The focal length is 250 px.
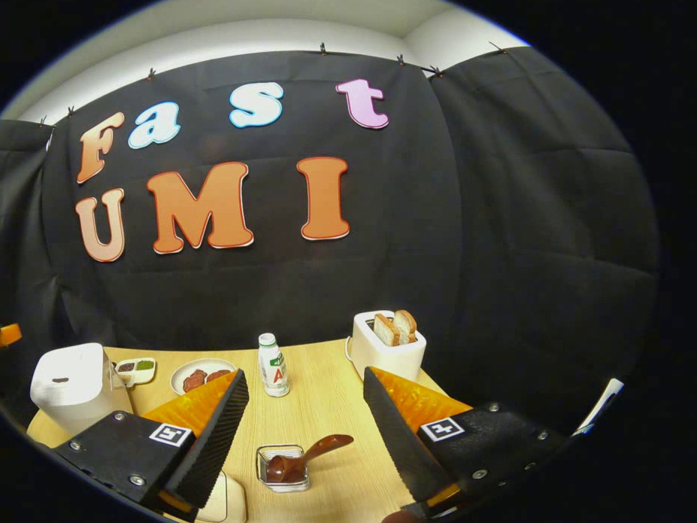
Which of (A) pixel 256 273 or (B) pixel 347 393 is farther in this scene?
(A) pixel 256 273

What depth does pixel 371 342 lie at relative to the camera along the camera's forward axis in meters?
0.485

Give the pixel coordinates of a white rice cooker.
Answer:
(74, 386)

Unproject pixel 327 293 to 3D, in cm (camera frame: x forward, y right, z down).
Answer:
(77.5, -6.7, 11.6)

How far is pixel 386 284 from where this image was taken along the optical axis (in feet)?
2.691

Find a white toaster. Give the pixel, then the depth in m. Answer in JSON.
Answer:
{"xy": [387, 351], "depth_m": 0.443}

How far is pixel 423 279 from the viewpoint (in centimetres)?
85.2

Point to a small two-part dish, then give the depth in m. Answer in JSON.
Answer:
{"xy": [137, 369], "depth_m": 0.462}

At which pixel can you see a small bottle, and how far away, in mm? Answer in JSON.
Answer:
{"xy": [272, 366], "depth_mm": 444}

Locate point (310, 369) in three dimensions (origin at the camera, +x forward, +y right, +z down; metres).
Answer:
(0.595, -0.094, 0.337)

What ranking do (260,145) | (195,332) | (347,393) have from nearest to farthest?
(347,393)
(260,145)
(195,332)

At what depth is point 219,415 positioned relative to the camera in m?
0.075

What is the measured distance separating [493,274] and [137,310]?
129.1 centimetres

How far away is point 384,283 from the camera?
81.7cm

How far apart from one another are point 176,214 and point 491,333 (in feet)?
3.789

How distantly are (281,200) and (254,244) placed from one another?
17.0cm

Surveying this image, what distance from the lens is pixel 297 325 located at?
77.8 cm

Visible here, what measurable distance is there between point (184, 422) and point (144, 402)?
62.5 centimetres

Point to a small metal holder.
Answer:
(292, 486)

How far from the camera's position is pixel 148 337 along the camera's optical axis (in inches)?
25.48

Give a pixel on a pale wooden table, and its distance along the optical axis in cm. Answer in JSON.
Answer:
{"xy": [328, 412], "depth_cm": 42.8}

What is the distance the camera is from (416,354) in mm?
455

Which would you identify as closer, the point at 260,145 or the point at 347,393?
the point at 347,393
